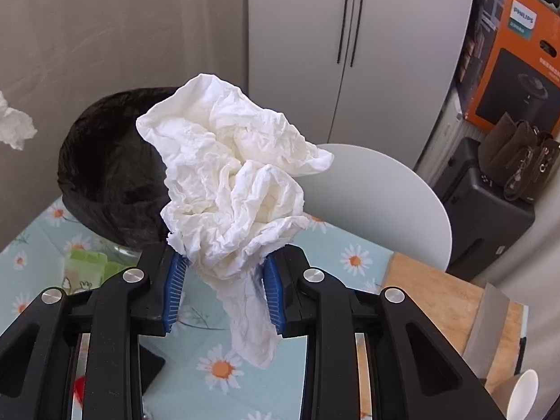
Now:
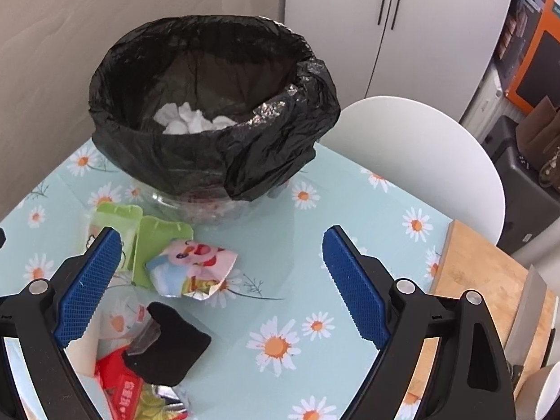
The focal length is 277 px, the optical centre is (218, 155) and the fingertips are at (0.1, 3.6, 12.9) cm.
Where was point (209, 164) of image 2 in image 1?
[146, 225]
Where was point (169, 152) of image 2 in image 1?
[116, 217]
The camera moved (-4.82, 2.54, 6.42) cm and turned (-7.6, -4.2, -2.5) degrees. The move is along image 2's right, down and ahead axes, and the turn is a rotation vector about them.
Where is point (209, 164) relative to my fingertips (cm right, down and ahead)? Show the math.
In image 1: (146, 225)
Lens distortion: too large to triangulate
Depth by eye ≈ 21.1 cm
Right of the camera = (x - centre x) * depth / focal length = (209 - 218) * 21.1 / 277 = -0.7 cm
Down from the camera = (y - centre y) * depth / focal length = (164 - 155) * 21.1 / 277 = 0.7 cm
From the fingertips = (right, down, depth) - fingertips = (-0.7, 0.7, 21.1) - (0.1, 3.6, 12.9) = (-0.8, -2.9, 8.2) cm
If I closed now, would that point be between the fingertips? no
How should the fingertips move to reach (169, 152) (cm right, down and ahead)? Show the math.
In image 1: (116, 217)
Lens distortion: too large to triangulate
Depth by eye ≈ 21.0 cm
Right of the camera = (x - centre x) * depth / focal length = (169 - 218) * 21.0 / 277 = -3.7 cm
Down from the camera = (y - centre y) * depth / focal length = (152 - 155) * 21.0 / 277 = -0.2 cm
From the fingertips = (right, down, depth) - fingertips = (-3.7, -0.2, 21.0) - (0.1, 3.6, 12.9) = (-3.8, -3.8, 8.1) cm
If I closed now, would that point be between the fingertips? no
